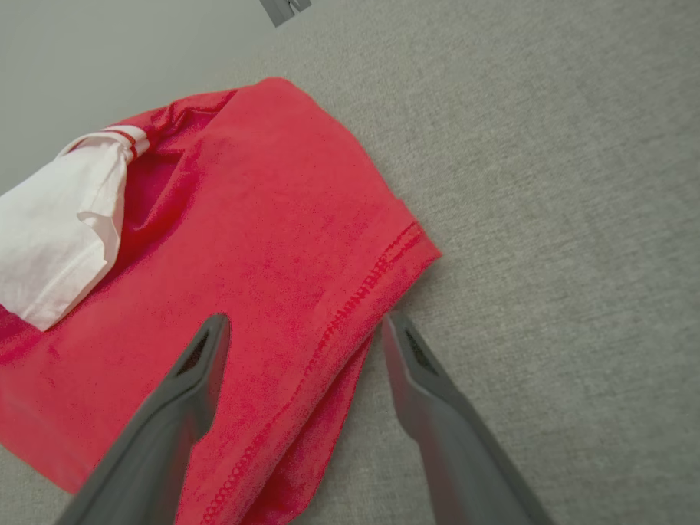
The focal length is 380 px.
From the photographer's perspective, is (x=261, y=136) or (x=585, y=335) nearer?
(x=585, y=335)

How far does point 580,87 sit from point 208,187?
0.173 meters

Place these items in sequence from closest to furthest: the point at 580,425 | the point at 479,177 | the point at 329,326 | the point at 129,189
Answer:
the point at 580,425 → the point at 329,326 → the point at 479,177 → the point at 129,189

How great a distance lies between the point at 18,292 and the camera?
206 mm

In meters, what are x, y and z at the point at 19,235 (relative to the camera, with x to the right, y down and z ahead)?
(-0.193, -0.016, 0.197)

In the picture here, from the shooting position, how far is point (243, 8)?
56.2 cm

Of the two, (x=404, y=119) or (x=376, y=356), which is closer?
(x=376, y=356)

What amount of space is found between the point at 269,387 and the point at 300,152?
104 millimetres

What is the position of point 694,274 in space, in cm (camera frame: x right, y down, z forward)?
(9.5, 0.3, 11.5)

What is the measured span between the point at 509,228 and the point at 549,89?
70mm

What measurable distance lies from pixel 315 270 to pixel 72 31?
0.680m

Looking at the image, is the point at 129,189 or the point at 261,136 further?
the point at 129,189

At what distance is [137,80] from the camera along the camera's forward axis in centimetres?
61.1

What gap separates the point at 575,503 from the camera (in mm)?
102

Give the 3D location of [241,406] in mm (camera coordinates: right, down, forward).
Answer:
(-40, 54, 138)

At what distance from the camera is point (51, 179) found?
20.0cm

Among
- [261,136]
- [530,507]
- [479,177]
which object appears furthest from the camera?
[261,136]

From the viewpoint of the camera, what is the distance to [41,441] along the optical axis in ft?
0.586

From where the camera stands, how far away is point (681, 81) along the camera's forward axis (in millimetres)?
145

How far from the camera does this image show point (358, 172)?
0.157 metres

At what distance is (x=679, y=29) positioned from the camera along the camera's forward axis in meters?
0.156

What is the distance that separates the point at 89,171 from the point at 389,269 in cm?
18.9

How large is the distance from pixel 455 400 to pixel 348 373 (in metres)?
0.060
